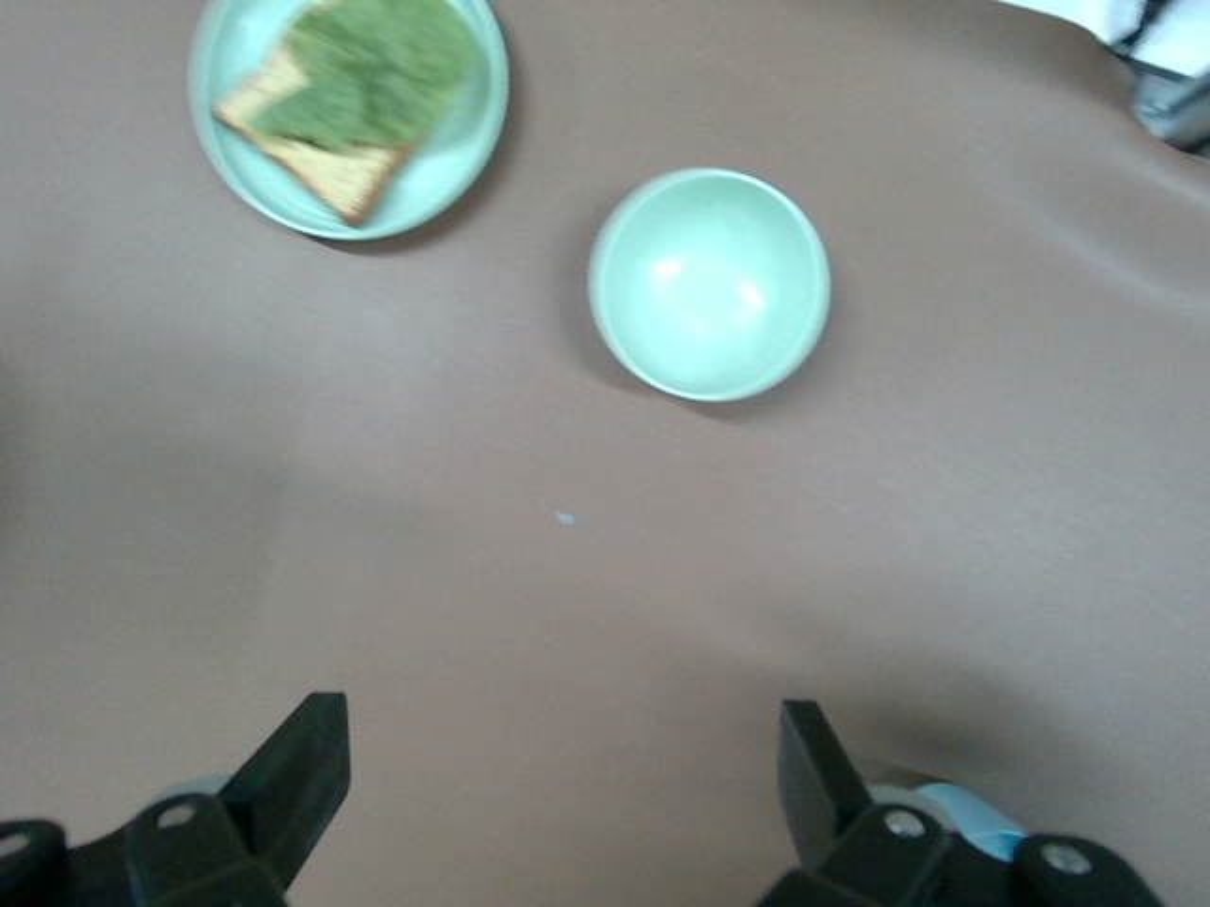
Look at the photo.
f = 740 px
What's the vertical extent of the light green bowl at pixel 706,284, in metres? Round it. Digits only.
0.05
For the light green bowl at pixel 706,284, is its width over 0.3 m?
Nope.
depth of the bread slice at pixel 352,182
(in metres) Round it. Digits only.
0.46
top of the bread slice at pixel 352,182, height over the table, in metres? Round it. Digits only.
0.03
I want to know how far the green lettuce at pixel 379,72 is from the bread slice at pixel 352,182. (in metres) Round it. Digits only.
0.07
